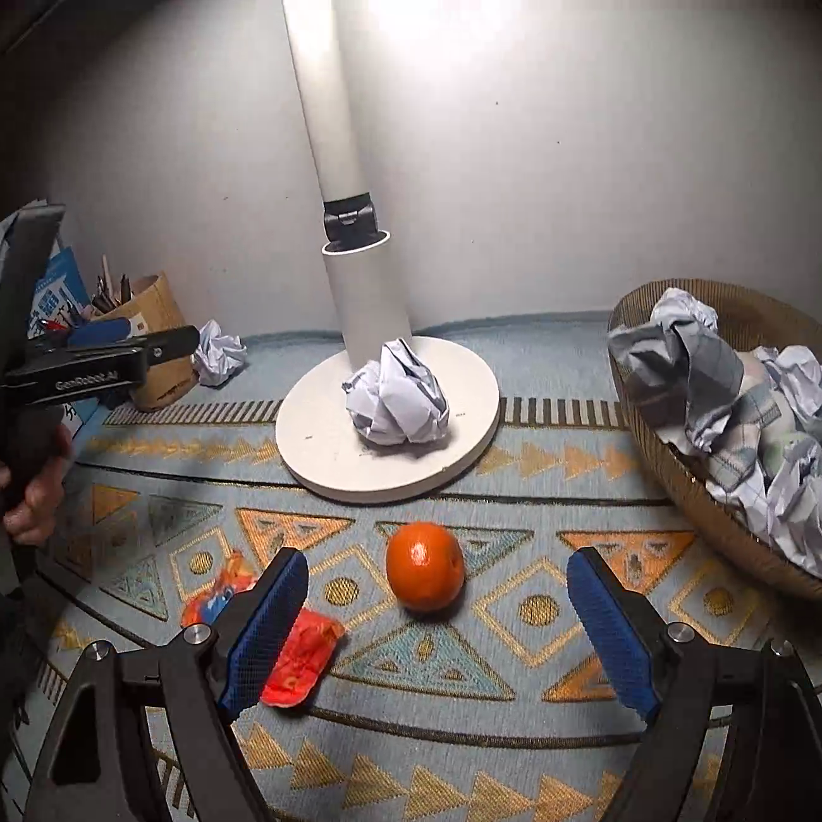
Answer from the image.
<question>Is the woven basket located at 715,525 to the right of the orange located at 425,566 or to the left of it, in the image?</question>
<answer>right</answer>
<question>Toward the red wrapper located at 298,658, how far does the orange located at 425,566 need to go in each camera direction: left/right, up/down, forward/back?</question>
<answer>left 5.8 cm, down 4.6 cm, back 0.8 cm</answer>
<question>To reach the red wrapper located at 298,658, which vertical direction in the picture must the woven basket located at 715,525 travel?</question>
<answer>down</answer>
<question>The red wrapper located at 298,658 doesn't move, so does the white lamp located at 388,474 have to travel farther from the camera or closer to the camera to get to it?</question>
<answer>closer</answer>
